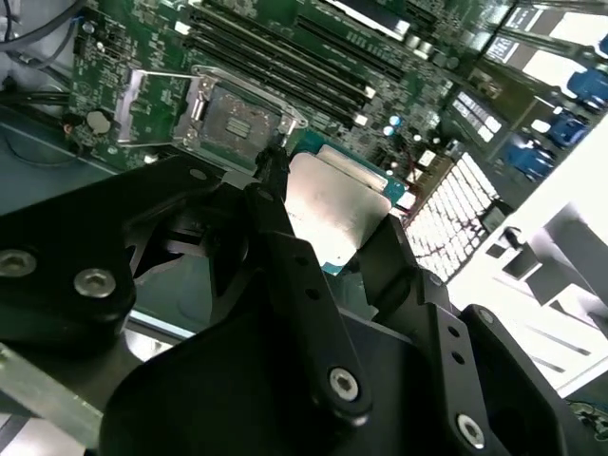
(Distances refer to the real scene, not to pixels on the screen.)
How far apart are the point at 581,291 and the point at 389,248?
0.373 metres

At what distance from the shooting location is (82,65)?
30.7 centimetres

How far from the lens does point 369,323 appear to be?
92 mm

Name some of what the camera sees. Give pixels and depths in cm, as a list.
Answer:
- green motherboard (143,39): 29.2 cm

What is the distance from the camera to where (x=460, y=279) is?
7.94 inches

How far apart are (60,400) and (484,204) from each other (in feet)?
0.751

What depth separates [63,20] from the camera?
25.9 centimetres

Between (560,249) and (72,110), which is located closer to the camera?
(72,110)

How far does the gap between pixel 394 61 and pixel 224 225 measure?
0.235m

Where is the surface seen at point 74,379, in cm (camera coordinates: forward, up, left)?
(5.9, -2.4, 3.6)

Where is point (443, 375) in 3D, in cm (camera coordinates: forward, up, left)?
(7.8, -3.1, -2.9)

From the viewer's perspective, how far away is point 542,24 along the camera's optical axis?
0.875ft

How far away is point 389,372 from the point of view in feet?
0.262

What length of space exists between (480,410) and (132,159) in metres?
0.351

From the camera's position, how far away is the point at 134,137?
0.338m

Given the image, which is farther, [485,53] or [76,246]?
[485,53]

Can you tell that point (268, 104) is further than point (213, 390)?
Yes

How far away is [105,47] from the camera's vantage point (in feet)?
0.961
